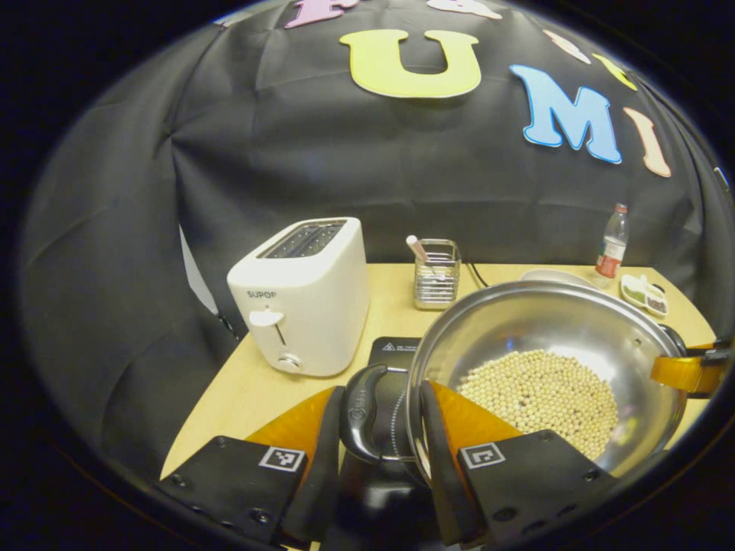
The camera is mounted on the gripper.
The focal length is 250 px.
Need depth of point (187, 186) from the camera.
about 0.479 metres

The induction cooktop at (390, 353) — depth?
about 0.278 metres

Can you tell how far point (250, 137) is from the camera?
about 0.443 metres

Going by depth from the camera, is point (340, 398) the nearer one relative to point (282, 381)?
yes

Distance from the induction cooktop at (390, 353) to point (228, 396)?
about 0.245 metres

